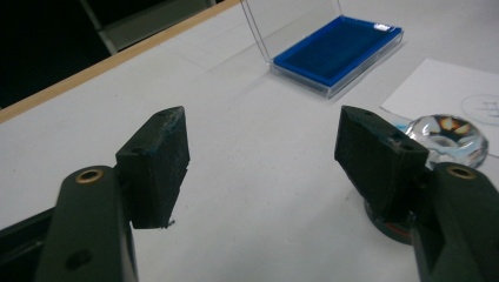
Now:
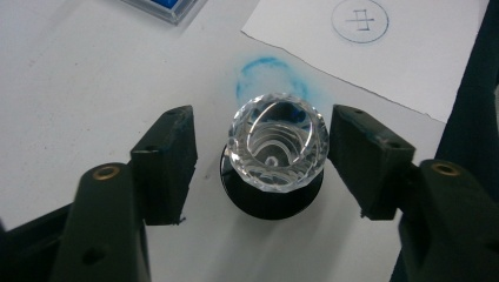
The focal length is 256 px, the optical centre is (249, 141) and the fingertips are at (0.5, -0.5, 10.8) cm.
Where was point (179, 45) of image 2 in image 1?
[330, 110]
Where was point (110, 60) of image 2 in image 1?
[279, 113]
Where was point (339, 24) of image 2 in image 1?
[469, 110]
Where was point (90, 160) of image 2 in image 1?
[257, 170]
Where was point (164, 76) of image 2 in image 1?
[317, 127]
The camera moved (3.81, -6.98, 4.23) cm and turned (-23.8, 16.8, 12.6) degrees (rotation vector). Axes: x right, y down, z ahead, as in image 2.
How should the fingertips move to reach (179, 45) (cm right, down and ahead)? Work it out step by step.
In image 1: (330, 110)
Lens distortion: small
Without the rotation = (330, 110) rotated by (23.8, -16.8, -12.6) degrees = (236, -18)
Shift in y = -18 − 45 = -63 px
Pixels from centre = -18 − 141 = -159 px
Depth = (focal length × move down − pixels from centre × move ahead) / shift = (256 × (-6.98) − (-159) × 4.23) / (-63) = (-1786.88 − (-672.57)) / (-63) = -1114.31 / (-63) = 17.7 cm
Right of the camera = (x − centre x) × depth / focal length = (179 − 249) × 17.7 / 256 = -4.8 cm
Down from the camera = (y − centre y) × depth / focal length = (45 − 141) × 17.7 / 256 = -6.6 cm
Offset = (right, down, depth) − fingertips = (-4.8, -6.6, 17.7) − (0.5, -0.5, 10.8) = (-5.3, -6.1, 6.9) cm
Between the fingers? no
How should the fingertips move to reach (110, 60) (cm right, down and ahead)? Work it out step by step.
In image 1: (279, 113)
Lens distortion: small
Without the rotation = (279, 113) rotated by (23.8, -16.8, -12.6) degrees = (180, -6)
Shift in x = 180 − 110 = 70 px
Pixels from centre = 180 − 249 = -69 px
Depth = (focal length × move right − pixels from centre × move ahead) / shift = (256 × 3.81 − (-69) × 4.23) / 70 = (975.36 − (-291.87)) / 70 = 1267.23 / 70 = 18.1 cm
Right of the camera ≈ -10.0 cm
Down from the camera ≈ -5.8 cm
Offset = (right, down, depth) − fingertips = (-10.0, -5.8, 18.1) − (0.5, -0.5, 10.8) = (-10.5, -5.3, 7.3) cm
Between the fingers? no
